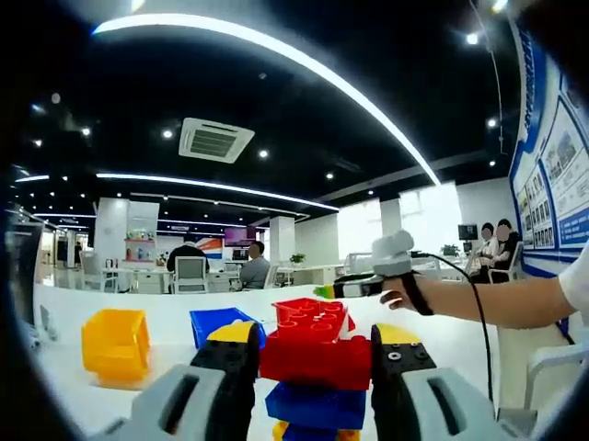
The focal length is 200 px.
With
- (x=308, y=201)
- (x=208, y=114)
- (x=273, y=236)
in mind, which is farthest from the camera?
(x=273, y=236)

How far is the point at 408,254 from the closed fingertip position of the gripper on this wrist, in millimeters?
247

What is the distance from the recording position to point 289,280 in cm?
451.4

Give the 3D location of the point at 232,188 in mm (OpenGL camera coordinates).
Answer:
(-1636, 1051, -3873)

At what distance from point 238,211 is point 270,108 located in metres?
4.154

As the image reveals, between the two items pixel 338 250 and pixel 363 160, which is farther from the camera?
pixel 338 250

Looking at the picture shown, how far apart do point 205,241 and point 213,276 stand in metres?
3.076

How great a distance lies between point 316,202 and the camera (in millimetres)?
5389

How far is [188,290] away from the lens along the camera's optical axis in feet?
7.112

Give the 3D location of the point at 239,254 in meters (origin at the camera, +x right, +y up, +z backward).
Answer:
(-1.273, -0.324, -3.447)

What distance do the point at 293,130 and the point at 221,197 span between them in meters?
3.033

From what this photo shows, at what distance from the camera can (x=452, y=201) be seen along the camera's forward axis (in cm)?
366.3

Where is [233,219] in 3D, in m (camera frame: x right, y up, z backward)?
(-2.404, 0.590, -5.892)

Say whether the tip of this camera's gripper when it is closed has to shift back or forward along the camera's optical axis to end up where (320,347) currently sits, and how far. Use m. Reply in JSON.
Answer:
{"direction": "back", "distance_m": 0.038}

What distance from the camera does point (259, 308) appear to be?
2.306ft

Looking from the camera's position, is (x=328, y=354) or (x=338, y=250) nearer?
(x=328, y=354)

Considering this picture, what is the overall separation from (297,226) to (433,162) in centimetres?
472.3

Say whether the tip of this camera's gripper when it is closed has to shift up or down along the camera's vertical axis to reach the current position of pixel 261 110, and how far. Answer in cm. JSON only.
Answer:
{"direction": "up", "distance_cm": 171.8}

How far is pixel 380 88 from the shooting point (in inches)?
67.68

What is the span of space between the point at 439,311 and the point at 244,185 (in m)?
4.589

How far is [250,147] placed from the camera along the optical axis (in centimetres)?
289.7

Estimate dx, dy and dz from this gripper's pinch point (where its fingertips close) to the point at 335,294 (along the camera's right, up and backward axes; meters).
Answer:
(0.053, -0.055, -0.223)

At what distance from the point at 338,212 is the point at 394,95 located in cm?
431.5

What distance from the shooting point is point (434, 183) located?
3.745 meters

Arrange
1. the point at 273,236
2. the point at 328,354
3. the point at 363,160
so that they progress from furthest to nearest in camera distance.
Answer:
the point at 273,236
the point at 363,160
the point at 328,354

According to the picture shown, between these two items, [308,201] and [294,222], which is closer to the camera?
[308,201]

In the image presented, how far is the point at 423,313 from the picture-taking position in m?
0.271
